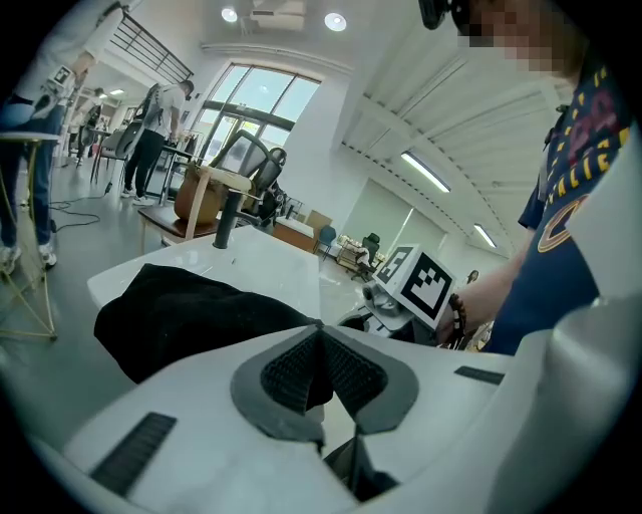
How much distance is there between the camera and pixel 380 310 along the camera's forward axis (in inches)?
6.34

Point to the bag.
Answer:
(190,310)

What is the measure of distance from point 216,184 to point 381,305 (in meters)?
0.691

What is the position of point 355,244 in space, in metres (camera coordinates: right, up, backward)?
(1.052, 0.218, -4.175)

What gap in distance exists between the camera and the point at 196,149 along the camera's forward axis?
3213 mm

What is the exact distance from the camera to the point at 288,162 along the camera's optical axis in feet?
11.686

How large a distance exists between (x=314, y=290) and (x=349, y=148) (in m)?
4.309

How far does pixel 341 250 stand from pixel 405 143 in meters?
2.993

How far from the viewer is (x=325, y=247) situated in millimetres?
4195

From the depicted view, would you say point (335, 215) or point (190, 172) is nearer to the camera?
point (190, 172)

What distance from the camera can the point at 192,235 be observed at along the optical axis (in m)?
0.478

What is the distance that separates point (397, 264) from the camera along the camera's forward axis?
15.7 cm

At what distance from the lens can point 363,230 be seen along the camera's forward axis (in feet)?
13.966

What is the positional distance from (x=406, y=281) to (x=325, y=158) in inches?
168.69

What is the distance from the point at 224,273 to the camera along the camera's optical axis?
346mm

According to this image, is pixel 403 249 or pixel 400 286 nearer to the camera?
pixel 400 286

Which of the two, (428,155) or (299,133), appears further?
(299,133)

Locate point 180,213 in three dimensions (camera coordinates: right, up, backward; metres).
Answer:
(-0.586, 0.165, -0.497)
